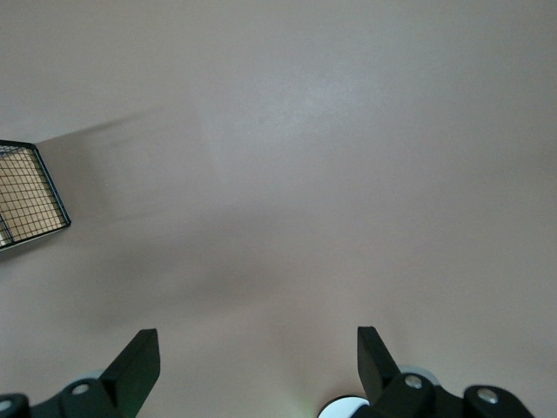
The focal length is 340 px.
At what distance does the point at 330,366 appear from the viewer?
693mm

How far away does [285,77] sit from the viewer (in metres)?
0.601

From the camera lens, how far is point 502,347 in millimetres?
706

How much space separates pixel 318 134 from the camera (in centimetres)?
61.9

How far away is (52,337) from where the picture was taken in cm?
65.3

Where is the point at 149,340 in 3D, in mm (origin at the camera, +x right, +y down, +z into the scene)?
(-54, 54, 139)

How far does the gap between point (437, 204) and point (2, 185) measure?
0.734 m

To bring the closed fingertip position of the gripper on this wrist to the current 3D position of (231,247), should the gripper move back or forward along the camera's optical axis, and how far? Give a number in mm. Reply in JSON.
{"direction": "forward", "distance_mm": 480}

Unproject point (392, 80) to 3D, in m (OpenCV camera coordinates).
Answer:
(0.203, -0.237, 0.610)

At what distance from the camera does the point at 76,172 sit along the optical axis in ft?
1.994

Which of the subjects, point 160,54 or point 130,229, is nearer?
point 160,54

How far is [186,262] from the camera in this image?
64.4cm

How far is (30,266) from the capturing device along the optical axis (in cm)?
62.9

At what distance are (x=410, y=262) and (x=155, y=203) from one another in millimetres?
505

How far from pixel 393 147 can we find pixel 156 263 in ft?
1.640

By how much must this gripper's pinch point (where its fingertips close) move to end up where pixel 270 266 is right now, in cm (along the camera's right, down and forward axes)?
(-0.9, 4.8, 48.9)

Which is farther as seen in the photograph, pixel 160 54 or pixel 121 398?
pixel 160 54

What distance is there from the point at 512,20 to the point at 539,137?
0.220 metres

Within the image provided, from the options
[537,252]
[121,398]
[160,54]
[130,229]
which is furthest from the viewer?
[537,252]

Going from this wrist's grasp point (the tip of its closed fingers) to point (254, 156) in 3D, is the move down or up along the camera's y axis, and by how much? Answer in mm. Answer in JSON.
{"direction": "up", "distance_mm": 159}

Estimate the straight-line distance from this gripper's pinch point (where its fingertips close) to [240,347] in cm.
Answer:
56.0

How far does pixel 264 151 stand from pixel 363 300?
353 millimetres

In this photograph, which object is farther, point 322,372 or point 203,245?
point 322,372

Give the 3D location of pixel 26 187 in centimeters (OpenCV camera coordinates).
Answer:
(-41.7, -3.7, 54.7)

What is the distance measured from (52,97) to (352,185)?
560mm

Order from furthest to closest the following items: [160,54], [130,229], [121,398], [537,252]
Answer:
[537,252], [130,229], [160,54], [121,398]

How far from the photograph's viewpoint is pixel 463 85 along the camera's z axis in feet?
2.027
